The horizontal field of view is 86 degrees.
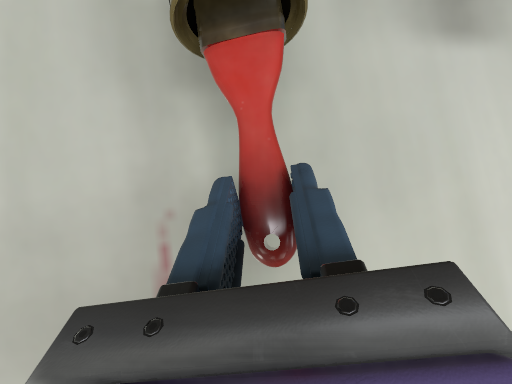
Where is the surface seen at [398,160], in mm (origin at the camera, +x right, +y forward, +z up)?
(161, 311, 36)

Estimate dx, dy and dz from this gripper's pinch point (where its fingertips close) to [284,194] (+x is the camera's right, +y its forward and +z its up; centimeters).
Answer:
(1.0, -0.8, -0.1)

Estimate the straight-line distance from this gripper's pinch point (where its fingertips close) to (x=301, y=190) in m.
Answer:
0.037

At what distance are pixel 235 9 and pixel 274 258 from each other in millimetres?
142

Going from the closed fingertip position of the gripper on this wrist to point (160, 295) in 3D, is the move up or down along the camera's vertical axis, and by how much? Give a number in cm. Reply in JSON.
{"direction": "down", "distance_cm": 3.1}

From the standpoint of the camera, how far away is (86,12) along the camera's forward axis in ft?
0.820

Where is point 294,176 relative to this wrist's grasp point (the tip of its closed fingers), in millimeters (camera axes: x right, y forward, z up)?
(13, -21, 8)

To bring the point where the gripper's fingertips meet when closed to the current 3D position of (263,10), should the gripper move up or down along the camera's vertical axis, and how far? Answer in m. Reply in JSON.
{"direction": "up", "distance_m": 0.102}

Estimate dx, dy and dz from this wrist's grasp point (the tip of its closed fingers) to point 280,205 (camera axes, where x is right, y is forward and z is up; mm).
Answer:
(8, -8, -7)

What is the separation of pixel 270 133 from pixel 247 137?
1.3 cm

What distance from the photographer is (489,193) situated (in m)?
0.338

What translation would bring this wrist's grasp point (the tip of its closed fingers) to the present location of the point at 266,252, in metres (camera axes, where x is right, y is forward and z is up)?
(0.000, -0.009, -0.032)

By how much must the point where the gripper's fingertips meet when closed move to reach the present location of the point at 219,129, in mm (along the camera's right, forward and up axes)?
(-40, 111, 60)

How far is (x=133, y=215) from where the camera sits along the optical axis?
234 millimetres

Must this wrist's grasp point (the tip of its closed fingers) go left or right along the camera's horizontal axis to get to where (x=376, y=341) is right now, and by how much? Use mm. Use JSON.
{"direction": "right", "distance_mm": 17}

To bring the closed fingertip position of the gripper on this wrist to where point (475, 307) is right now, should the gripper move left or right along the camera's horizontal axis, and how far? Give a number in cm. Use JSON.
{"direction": "right", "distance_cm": 3.6}

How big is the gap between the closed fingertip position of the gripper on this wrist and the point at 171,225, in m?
0.121

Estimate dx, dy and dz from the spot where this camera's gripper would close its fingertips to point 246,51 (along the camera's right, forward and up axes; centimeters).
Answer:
(-1.1, 0.2, 7.9)

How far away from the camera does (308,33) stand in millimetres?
307

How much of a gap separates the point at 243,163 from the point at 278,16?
0.278 feet
